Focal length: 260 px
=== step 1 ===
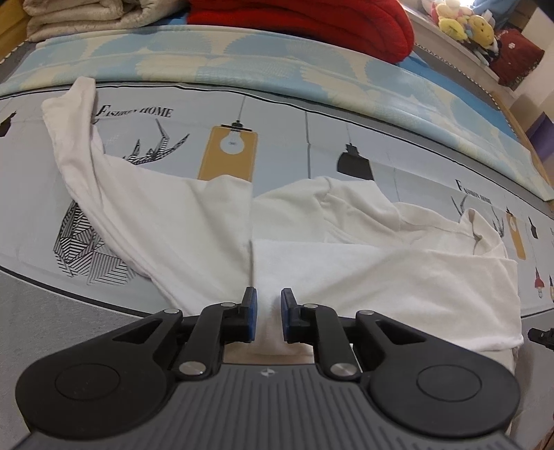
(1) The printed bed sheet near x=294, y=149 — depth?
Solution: ~32.7 cm.
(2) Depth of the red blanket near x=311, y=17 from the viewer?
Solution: ~44.1 cm.
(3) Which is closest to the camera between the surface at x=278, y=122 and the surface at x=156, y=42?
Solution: The surface at x=278, y=122.
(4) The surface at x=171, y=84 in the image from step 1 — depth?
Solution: ~34.1 cm.
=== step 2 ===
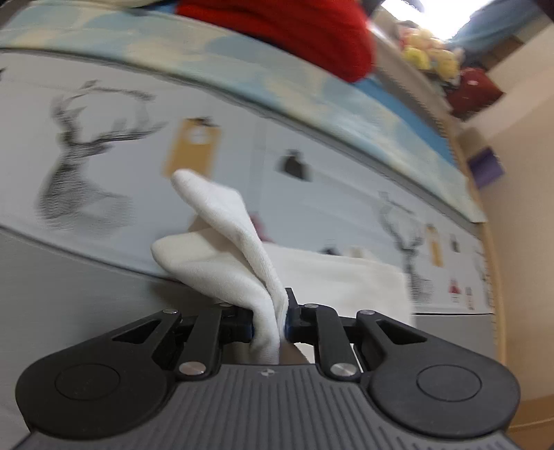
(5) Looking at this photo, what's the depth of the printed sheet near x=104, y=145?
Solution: ~27.7 cm.
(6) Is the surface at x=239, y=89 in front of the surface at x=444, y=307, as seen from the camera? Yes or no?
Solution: Yes.
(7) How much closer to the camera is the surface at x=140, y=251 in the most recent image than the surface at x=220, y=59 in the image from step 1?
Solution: 12.8 cm.
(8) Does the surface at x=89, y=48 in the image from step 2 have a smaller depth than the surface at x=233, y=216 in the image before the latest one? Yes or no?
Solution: No.
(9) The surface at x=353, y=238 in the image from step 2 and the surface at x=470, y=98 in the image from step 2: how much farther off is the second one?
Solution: ~55.9 cm.
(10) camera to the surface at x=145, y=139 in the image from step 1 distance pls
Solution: ~28.6 cm.
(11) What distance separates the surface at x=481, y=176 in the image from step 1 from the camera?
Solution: ~42.9 cm.
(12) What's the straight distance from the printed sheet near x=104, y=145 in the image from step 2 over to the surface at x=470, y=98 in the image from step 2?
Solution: ~167.0 cm.
